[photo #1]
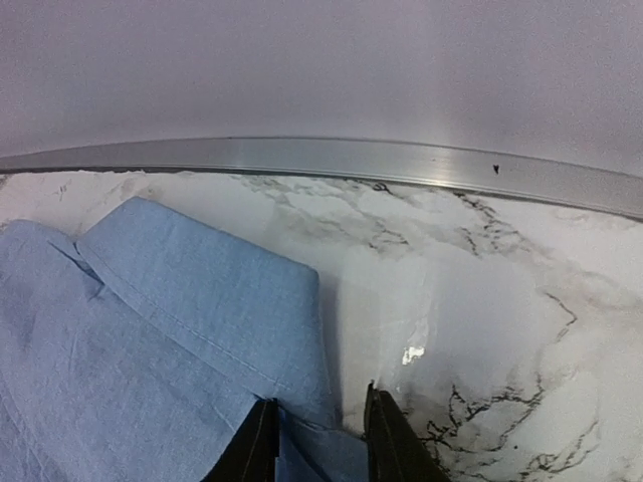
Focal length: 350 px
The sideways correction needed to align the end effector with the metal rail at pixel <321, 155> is 0.3 centimeters to the right.
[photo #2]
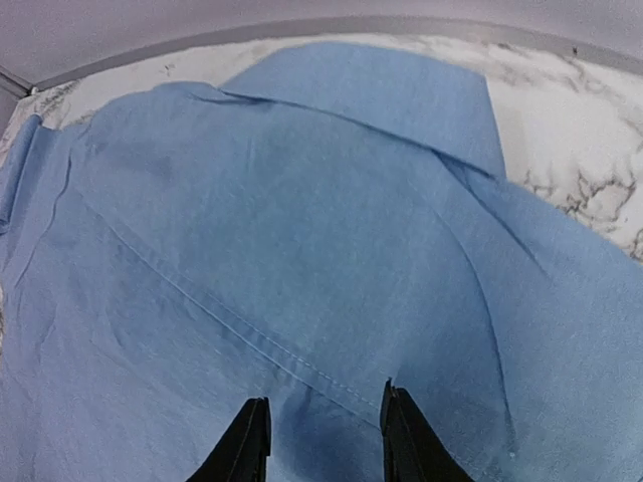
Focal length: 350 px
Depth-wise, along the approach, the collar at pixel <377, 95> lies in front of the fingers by 8.4 centimeters.
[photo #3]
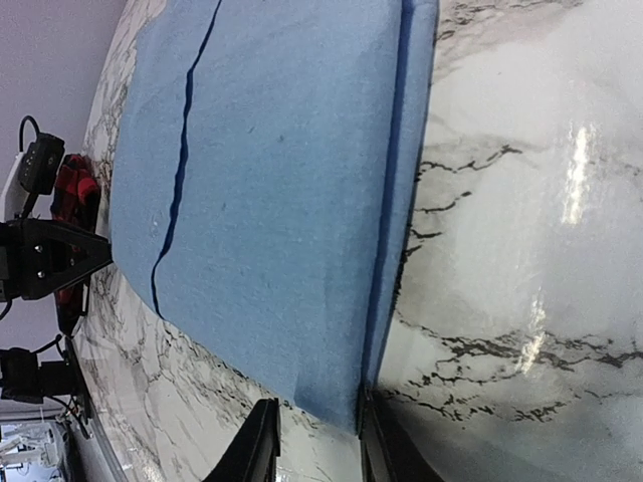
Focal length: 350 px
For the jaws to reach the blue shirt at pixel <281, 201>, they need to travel 1.2 centimeters to the left, 4.5 centimeters up and 5.7 centimeters forward.
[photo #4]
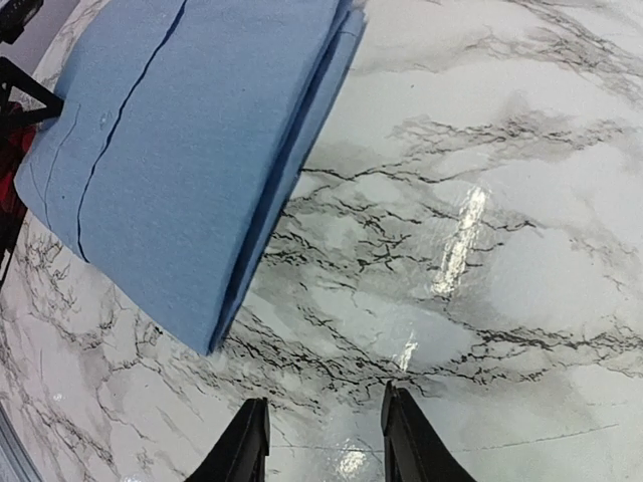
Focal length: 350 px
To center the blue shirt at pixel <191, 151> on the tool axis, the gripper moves 6.8 centimeters to the left and 5.2 centimeters up.
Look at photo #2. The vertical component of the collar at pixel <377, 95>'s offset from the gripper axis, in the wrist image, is 8.2 centimeters up.
